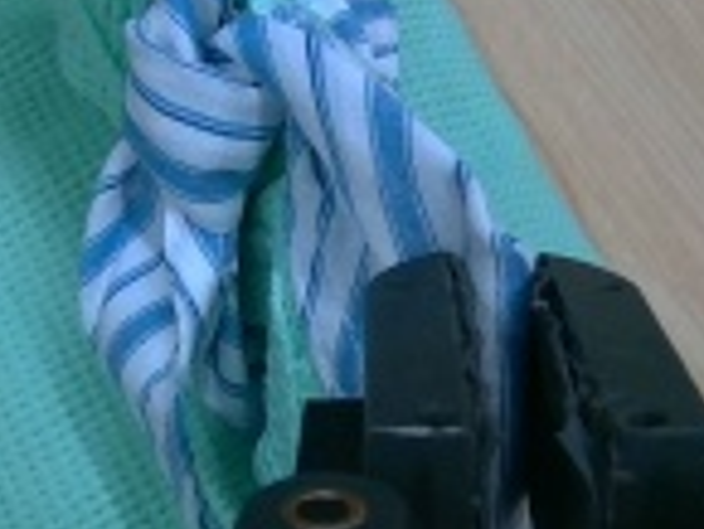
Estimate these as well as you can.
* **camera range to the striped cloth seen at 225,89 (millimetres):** 100
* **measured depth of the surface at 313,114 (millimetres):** 96
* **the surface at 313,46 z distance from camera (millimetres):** 96
